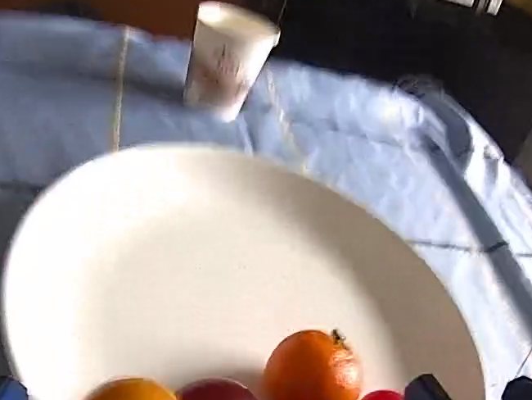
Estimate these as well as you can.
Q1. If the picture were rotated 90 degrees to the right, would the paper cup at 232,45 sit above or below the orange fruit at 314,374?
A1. above

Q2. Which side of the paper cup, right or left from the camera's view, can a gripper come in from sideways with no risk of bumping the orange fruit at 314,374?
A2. left

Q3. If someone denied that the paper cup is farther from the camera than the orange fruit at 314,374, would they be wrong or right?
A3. wrong

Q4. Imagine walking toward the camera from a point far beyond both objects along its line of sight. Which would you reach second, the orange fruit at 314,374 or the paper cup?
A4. the orange fruit

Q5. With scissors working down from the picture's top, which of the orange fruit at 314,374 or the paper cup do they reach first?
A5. the paper cup

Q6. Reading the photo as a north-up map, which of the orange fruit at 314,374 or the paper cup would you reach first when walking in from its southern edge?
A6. the orange fruit

